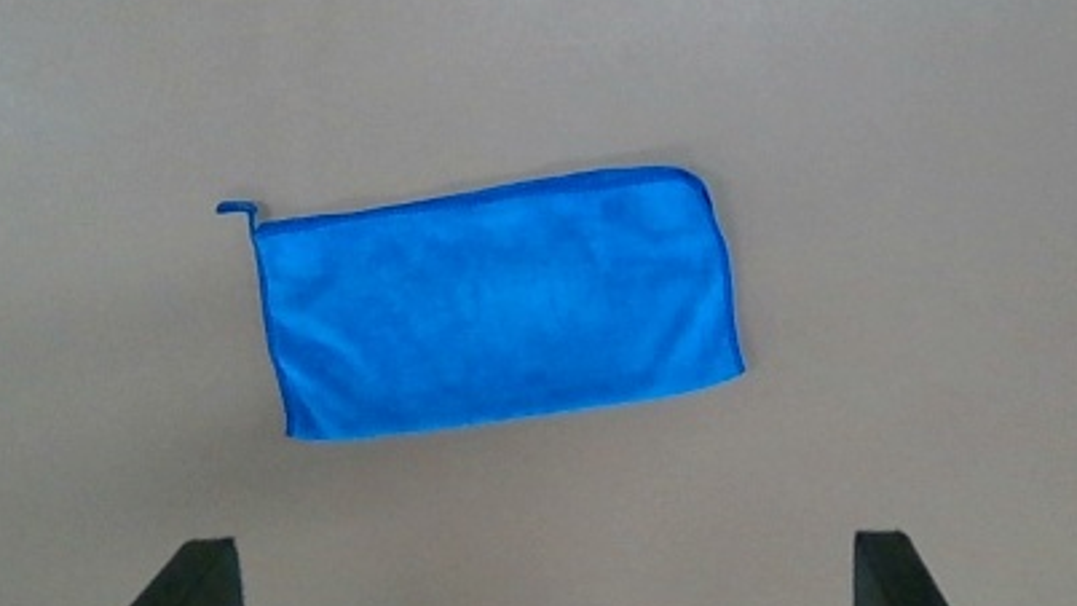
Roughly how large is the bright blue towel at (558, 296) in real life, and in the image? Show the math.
Actual size ~ 30.2 cm
Endpoints: (263, 323), (733, 281)
Apparent size = sqrt((733 - 263)**2 + (323 - 281)**2) = 472 px
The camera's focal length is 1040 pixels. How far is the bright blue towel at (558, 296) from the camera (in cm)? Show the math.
Distance = focal length * actual size / apparent size = 1040 * 30.2 / 472 = 66.5 cm
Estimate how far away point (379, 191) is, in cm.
65.8
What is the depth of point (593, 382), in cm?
67.0
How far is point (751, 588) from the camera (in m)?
0.690
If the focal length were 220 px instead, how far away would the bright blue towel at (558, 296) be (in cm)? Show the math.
Distance = focal length * actual size / apparent size = 220 * 30.2 / 472 = 14.1 cm
